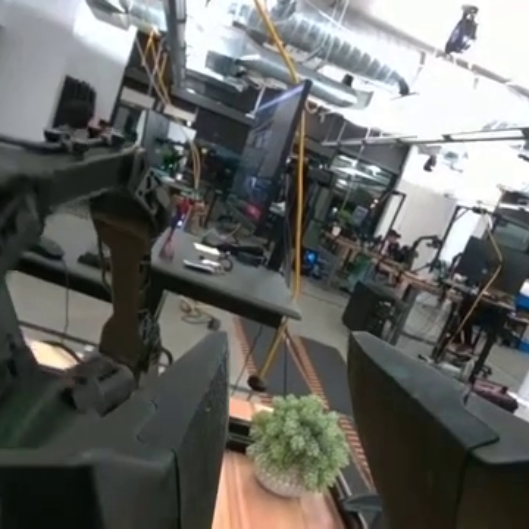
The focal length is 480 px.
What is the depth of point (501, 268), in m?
4.158
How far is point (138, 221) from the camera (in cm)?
50.1
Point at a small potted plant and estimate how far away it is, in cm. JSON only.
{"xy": [296, 440], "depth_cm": 64.3}
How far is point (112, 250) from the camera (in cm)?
55.4
